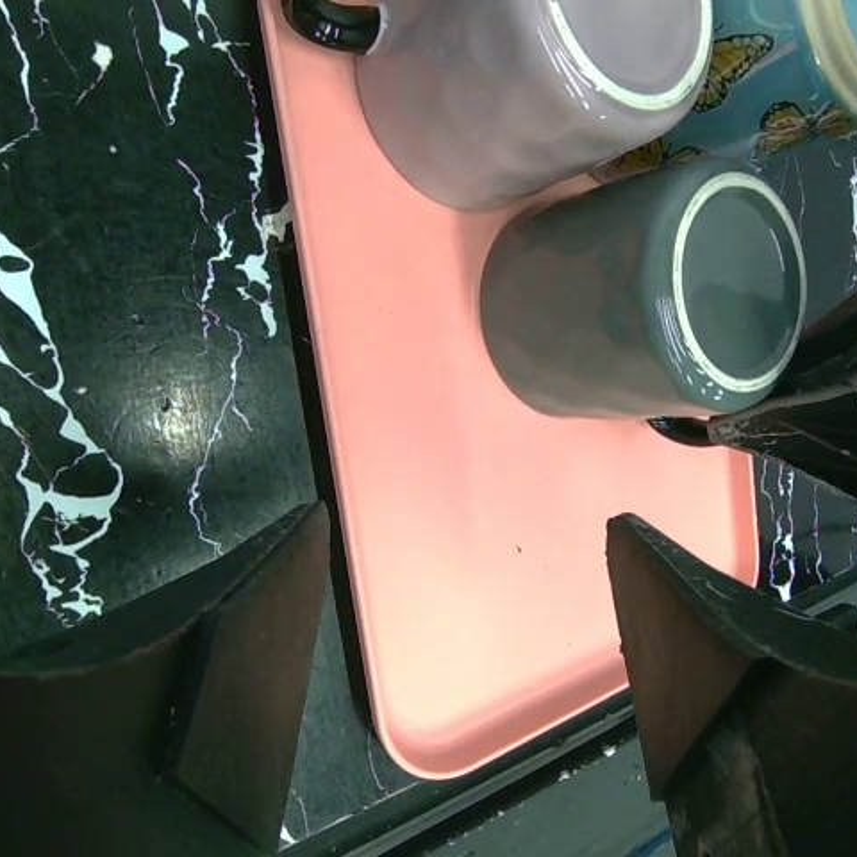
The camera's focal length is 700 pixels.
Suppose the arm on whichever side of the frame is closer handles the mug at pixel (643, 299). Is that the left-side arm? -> no
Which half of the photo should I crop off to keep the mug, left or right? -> left
